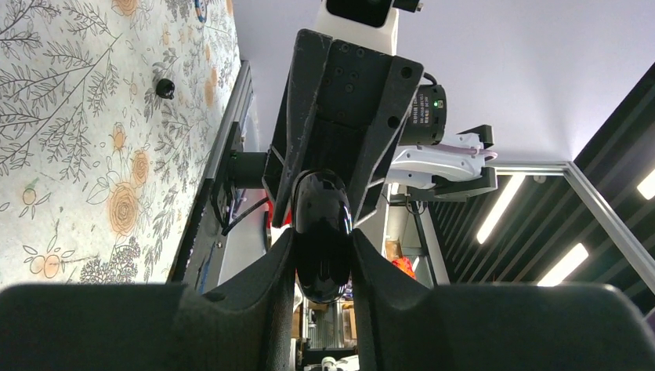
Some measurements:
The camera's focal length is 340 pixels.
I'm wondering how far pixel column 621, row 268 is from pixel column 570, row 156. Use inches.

74 in

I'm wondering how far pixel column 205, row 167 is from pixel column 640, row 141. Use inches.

102 in

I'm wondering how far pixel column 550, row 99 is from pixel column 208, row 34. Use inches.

32 in

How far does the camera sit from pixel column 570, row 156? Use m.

0.99 m

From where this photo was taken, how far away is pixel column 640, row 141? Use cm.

201 cm

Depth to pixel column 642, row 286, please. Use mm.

2091 mm

